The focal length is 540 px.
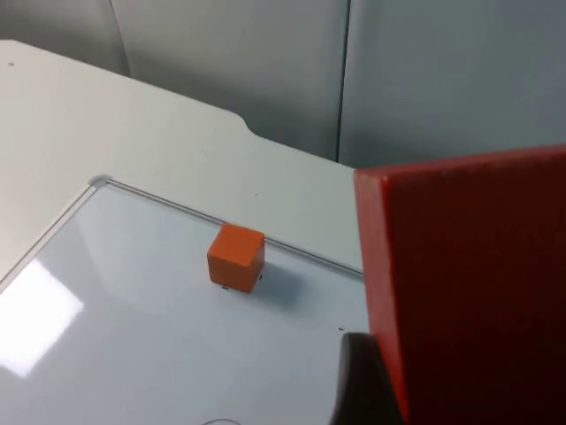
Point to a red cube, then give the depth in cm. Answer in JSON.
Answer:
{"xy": [469, 283], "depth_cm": 9.0}

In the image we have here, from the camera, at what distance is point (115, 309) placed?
596 millimetres

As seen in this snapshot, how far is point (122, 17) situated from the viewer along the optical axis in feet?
2.75

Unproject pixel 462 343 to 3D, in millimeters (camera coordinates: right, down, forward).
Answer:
(31, 20, 93)

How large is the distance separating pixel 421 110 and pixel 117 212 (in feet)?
1.33

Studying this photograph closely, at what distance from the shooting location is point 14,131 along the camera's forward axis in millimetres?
790

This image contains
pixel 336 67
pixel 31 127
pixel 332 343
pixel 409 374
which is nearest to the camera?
pixel 409 374

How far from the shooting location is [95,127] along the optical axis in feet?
2.61

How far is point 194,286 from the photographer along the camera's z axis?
2.009ft

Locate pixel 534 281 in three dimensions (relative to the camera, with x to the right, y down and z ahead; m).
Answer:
(0.041, 0.009, 0.089)

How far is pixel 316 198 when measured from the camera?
70.2 centimetres

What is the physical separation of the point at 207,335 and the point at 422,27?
41.2 centimetres

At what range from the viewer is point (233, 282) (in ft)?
1.96

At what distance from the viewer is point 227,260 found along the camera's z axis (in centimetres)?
56.8

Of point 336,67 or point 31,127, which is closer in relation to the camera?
point 336,67

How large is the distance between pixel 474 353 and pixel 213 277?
52.3cm

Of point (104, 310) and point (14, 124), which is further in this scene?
point (14, 124)

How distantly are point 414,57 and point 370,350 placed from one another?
0.59 meters
